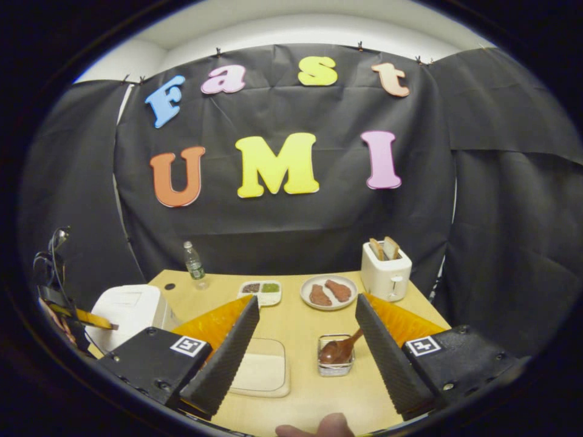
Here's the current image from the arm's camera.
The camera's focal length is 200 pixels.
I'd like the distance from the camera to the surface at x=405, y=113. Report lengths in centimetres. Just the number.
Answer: 73.4
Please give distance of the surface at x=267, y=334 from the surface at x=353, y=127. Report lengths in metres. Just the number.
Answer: 0.974
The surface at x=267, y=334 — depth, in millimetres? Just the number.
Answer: 453
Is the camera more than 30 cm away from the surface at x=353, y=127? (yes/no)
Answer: yes
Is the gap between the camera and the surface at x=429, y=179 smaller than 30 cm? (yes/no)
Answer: no
